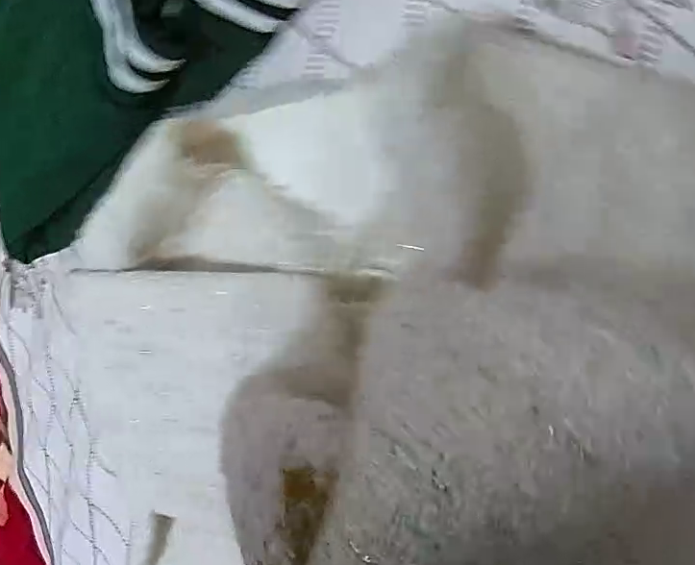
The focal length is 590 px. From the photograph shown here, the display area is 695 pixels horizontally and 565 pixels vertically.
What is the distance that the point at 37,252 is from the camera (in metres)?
0.47

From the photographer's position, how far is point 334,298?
27.2cm

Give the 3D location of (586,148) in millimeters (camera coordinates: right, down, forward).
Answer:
(86, -53, 208)

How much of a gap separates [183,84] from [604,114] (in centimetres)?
24.6

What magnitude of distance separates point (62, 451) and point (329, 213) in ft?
1.35

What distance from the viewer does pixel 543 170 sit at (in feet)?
0.72

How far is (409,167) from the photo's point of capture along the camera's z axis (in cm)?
24.9

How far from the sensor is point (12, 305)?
577 millimetres

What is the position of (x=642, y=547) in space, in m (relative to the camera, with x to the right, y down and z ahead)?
(0.123, 0.102, 0.210)

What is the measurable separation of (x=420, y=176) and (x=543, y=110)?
5.6 cm

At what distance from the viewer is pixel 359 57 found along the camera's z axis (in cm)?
28.5

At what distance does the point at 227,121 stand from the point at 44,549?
0.57 metres

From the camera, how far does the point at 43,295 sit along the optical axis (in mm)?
519

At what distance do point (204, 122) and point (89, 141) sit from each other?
104 millimetres

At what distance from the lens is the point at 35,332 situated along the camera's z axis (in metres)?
0.54

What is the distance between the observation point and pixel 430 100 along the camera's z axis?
24.4 centimetres

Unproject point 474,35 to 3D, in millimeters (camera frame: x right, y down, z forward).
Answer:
(53, -108, 241)
